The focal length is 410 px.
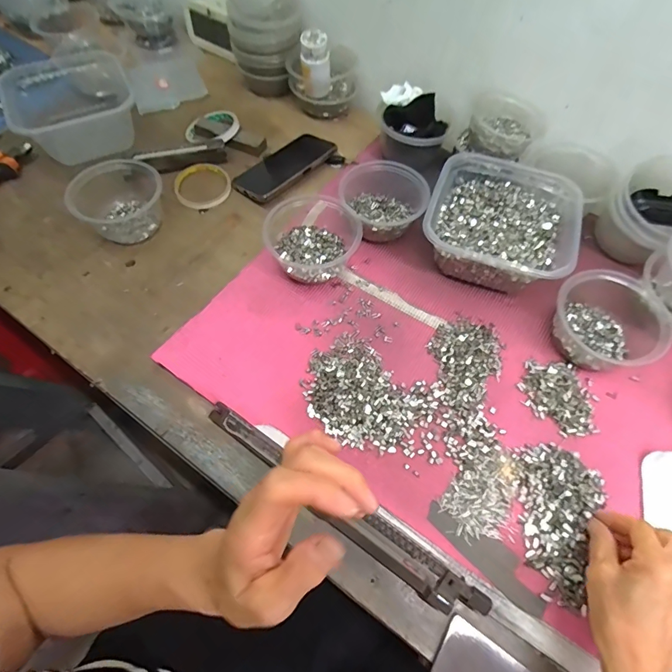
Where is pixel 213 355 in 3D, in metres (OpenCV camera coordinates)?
(-0.139, 0.022, 0.466)

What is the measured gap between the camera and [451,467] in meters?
0.412

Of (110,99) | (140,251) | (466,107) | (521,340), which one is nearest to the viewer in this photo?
(521,340)

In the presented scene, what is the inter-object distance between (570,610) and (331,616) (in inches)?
10.72

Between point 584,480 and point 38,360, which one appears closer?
point 584,480

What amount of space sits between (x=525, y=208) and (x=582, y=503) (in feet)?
1.137

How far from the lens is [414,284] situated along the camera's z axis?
527mm

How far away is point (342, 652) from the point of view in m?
0.485

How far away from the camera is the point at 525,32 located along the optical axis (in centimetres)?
52.6

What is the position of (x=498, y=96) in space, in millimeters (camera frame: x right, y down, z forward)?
(230, -339, 581)

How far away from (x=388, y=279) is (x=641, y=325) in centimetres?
29.7

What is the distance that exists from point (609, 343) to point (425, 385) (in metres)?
0.222

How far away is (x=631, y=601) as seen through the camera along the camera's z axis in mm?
302

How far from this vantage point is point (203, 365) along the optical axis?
46.1 cm

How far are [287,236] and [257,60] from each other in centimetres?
36.5

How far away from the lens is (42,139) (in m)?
0.556

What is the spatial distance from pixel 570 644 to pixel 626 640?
0.240ft

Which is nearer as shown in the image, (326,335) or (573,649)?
(573,649)

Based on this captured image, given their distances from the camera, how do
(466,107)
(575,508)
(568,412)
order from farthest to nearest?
(466,107) → (568,412) → (575,508)

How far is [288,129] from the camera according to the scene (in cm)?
67.1

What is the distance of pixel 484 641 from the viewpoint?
35.0 centimetres

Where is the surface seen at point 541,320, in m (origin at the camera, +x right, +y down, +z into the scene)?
(0.251, -0.019, 0.500)

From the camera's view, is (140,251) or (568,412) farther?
(140,251)
